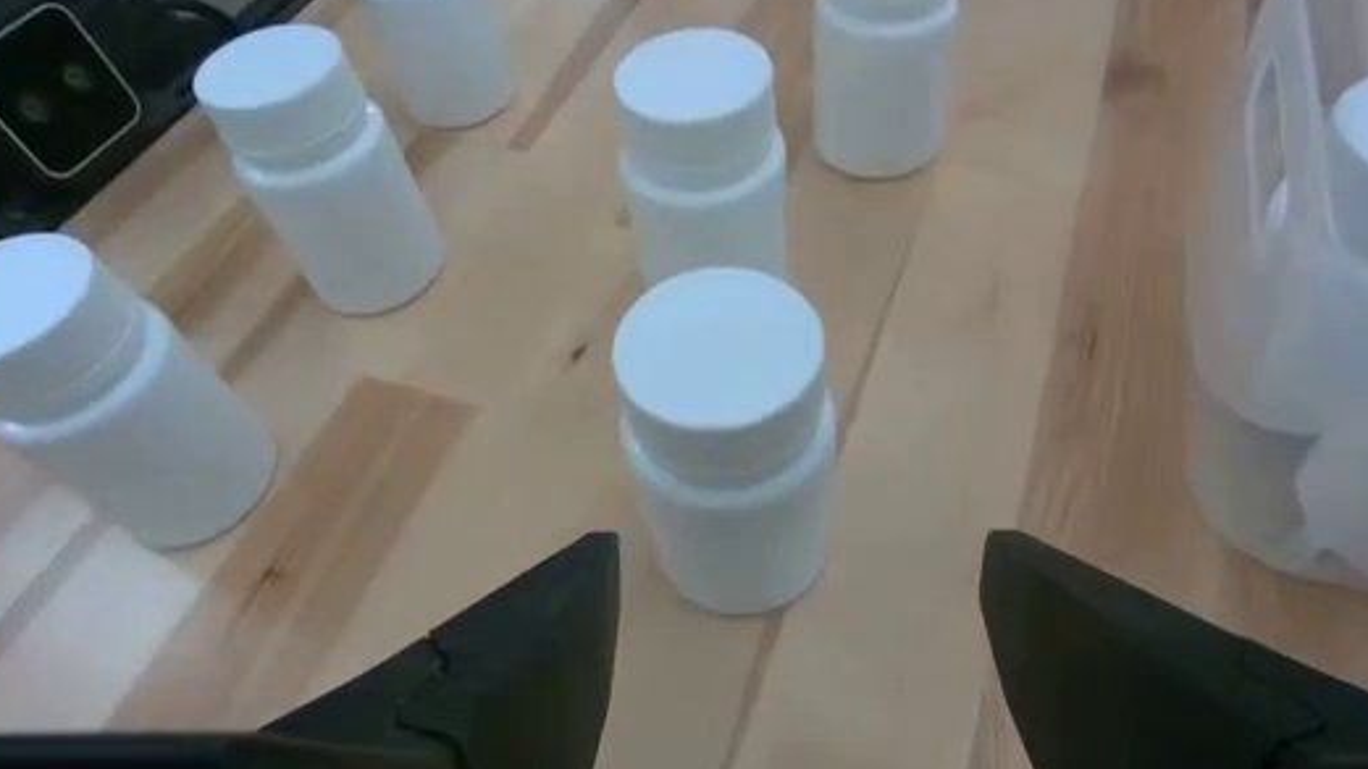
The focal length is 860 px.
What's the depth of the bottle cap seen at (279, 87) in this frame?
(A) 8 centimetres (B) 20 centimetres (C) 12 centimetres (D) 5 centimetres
(B) 20 centimetres
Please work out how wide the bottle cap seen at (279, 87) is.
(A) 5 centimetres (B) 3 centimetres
(B) 3 centimetres
